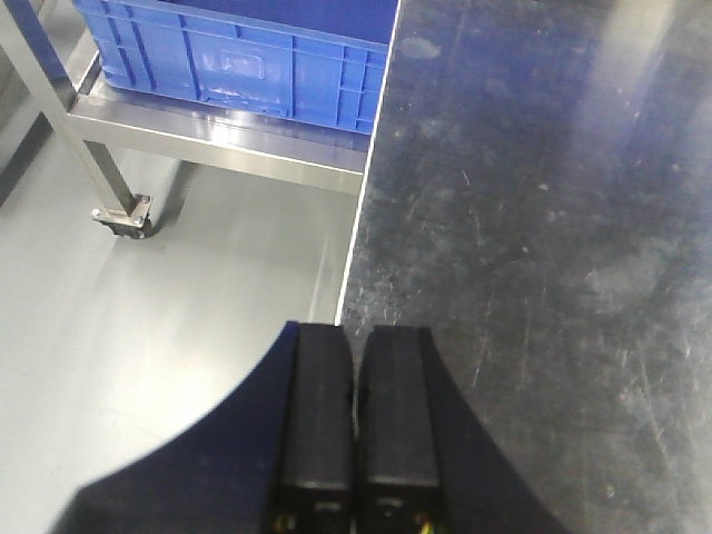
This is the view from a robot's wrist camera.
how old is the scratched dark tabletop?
i can't tell its age from the photo.
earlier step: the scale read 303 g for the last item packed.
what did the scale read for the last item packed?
303 g
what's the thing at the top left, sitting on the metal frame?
a blue plastic crate
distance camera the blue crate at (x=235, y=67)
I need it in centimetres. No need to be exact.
74cm
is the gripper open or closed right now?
closed, or very nearly
